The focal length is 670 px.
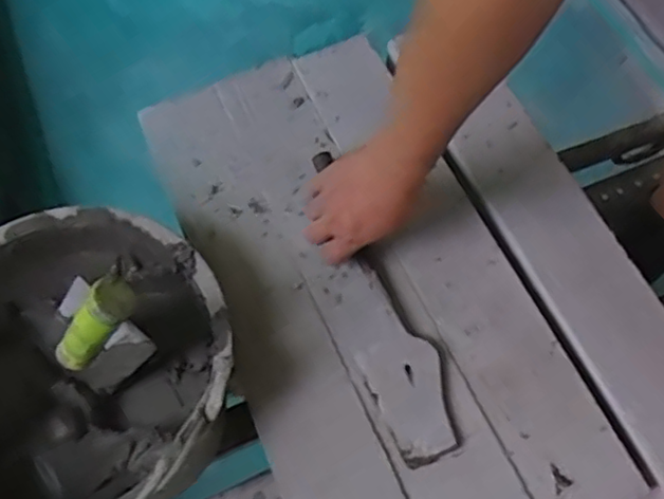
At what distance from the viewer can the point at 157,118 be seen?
80.6cm

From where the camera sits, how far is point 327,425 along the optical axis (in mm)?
616

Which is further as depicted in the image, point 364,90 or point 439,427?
point 364,90

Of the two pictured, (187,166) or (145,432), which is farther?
(187,166)

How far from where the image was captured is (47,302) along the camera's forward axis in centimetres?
70.6

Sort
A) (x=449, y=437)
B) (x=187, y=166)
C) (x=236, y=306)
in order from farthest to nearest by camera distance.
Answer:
(x=187, y=166) > (x=236, y=306) > (x=449, y=437)

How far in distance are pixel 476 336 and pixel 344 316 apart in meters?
0.13

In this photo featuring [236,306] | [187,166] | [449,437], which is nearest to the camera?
[449,437]

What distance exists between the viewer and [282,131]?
78.7 centimetres

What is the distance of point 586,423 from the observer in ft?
2.01

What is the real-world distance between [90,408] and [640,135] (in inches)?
33.15

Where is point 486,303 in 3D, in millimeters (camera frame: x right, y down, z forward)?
(154, 54, 670)

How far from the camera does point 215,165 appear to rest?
767mm

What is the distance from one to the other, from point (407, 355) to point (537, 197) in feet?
0.78

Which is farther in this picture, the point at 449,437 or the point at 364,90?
the point at 364,90

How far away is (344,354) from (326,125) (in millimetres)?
280

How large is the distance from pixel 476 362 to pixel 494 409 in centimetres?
4.7

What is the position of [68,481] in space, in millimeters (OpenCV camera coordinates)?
(-244, 215, 623)

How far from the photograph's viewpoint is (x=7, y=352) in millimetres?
683

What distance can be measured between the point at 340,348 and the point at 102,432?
0.25 meters

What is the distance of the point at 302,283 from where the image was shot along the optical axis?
69.2 cm

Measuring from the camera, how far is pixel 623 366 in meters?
0.64

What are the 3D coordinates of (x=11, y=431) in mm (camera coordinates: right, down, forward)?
(-327, 186, 687)
